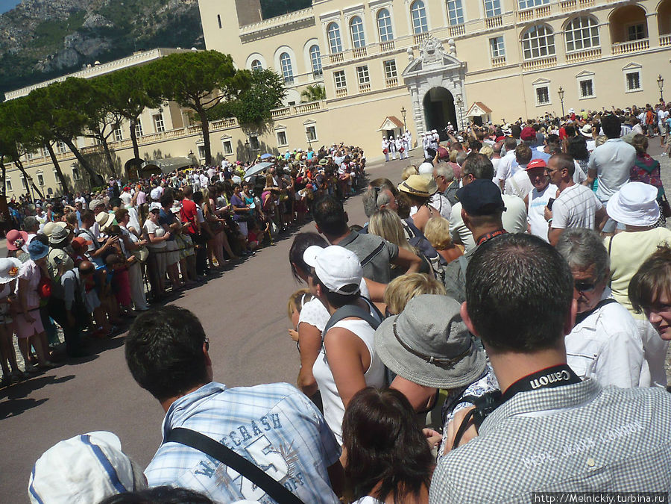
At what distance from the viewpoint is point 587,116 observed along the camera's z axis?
34.1 metres

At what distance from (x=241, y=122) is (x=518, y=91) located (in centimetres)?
2524

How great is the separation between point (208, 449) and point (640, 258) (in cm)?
341

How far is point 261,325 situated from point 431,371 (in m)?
6.04

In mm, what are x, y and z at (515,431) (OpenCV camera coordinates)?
(450, 449, 1468)

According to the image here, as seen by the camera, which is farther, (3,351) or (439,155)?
(439,155)

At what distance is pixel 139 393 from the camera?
670 cm

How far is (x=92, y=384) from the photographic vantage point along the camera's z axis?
7230mm

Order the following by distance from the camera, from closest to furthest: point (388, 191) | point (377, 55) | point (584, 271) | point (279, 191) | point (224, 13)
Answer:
1. point (584, 271)
2. point (388, 191)
3. point (279, 191)
4. point (377, 55)
5. point (224, 13)

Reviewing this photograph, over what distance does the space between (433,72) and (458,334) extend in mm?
46783

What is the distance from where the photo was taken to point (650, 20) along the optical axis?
41.2 metres

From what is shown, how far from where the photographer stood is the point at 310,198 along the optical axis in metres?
19.1

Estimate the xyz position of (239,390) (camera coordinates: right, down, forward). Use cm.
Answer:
(-39, 56, 240)

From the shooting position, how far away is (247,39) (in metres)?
62.1

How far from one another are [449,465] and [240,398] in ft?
3.60

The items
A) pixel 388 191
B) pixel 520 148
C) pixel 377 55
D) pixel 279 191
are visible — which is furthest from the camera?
pixel 377 55

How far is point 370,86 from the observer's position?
50312 mm

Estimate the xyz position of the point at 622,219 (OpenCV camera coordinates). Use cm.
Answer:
(214, -24, 438)

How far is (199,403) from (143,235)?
8.89 metres

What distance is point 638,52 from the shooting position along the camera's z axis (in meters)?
41.4

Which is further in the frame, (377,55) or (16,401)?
(377,55)

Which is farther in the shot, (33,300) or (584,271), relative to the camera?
(33,300)

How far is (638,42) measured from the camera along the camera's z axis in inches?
1631
